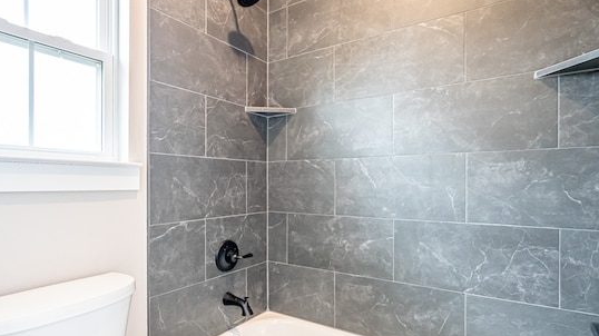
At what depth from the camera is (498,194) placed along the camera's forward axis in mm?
1416

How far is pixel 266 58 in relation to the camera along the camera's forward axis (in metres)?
2.01

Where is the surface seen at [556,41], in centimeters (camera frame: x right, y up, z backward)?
(101, 50, -135)

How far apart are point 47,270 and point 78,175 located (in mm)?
326

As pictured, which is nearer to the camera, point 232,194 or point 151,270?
point 151,270

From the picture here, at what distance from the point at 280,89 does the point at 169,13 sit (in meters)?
0.75

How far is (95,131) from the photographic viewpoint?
1.23 m

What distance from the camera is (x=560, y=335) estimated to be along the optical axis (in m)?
1.32

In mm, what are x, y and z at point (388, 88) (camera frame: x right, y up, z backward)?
(440, 400, -1649)

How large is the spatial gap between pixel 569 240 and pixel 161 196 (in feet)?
5.45

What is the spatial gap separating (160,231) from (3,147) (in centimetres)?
62

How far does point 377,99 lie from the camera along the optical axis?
1674 millimetres

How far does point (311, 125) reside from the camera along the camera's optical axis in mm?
1855

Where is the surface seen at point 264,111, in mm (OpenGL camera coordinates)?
(-208, 324, -1842)

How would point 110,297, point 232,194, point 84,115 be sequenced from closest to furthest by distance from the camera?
point 110,297 → point 84,115 → point 232,194

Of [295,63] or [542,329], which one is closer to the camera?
[542,329]

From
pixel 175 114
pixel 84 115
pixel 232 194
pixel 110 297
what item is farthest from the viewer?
pixel 232 194

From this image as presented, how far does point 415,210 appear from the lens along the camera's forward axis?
157 centimetres

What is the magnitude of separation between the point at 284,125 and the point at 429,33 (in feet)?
2.89

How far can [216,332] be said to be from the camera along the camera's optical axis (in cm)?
162

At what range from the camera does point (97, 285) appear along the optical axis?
101 centimetres

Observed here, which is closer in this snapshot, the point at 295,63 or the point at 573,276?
the point at 573,276

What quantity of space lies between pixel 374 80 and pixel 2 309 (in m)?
1.69
